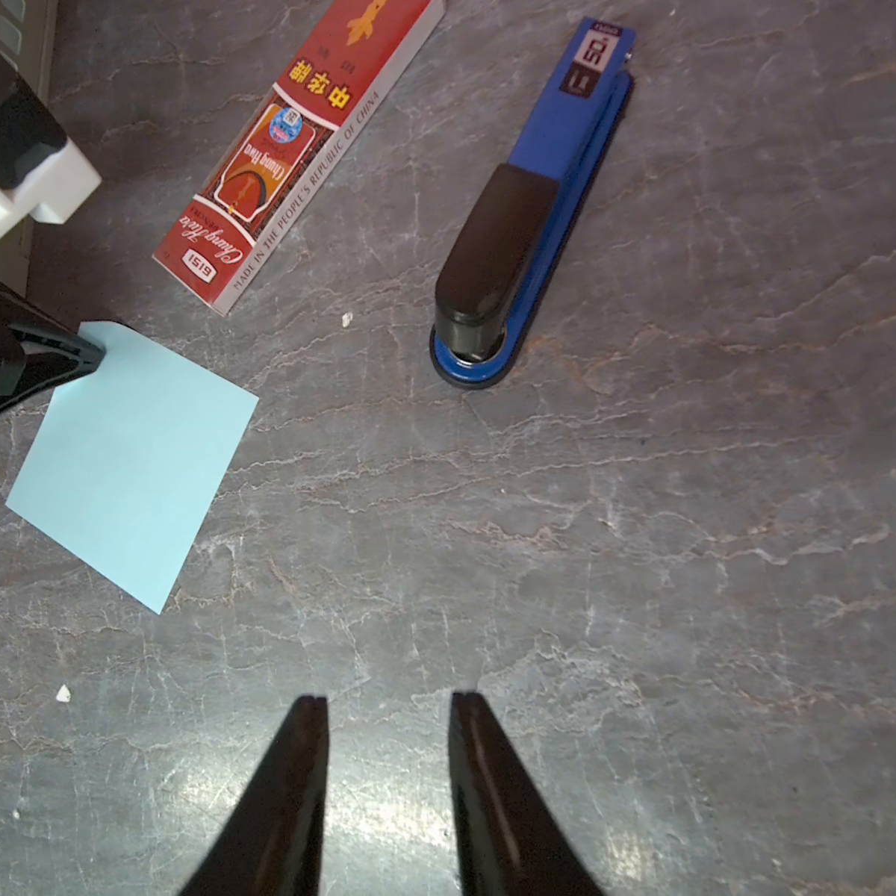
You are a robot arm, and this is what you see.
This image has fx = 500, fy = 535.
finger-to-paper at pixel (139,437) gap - 9.3 inches
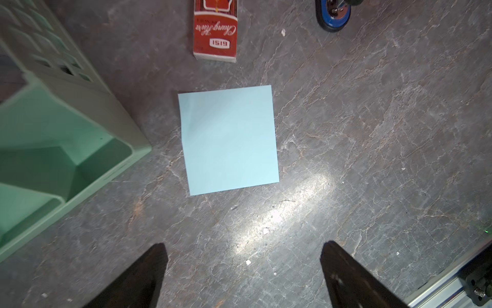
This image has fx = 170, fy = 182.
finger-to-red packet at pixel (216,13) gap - 8.5 inches
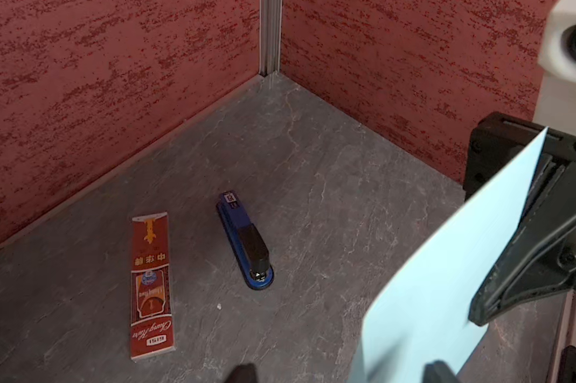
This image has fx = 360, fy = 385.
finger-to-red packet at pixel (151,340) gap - 17.5 inches
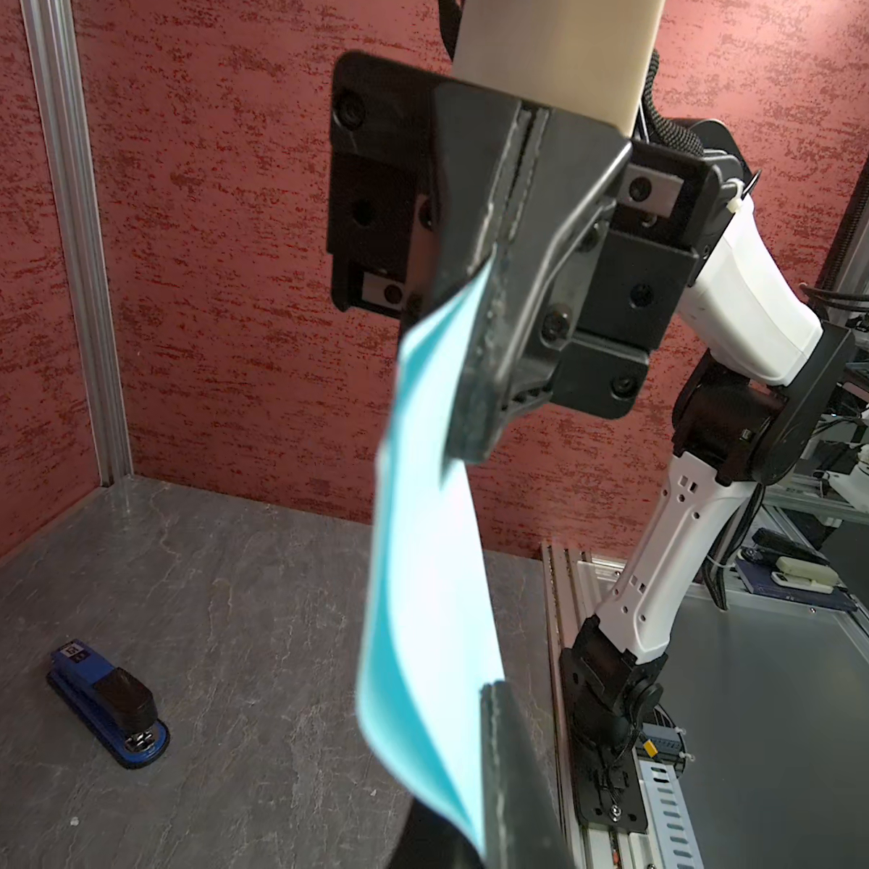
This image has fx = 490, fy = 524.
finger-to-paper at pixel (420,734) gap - 1.4 inches
